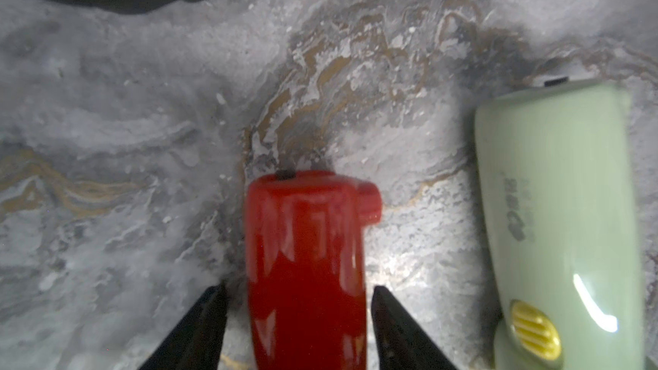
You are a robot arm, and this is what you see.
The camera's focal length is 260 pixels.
### You're trying to reach the red hinge knob @ column 367, row 206. Move left or right?
Right

### how much to nudge the hand left or right for the small red flashlight @ column 306, row 258
Right: 2 millimetres

### How big a vertical shift, in the gripper frame, aims the gripper at the small red flashlight @ column 306, row 258?
Up: 36 millimetres

### How far above or below the gripper's pointing line is the red hinge knob @ column 367, row 206 in the wrist camera image?
Up: 43 millimetres

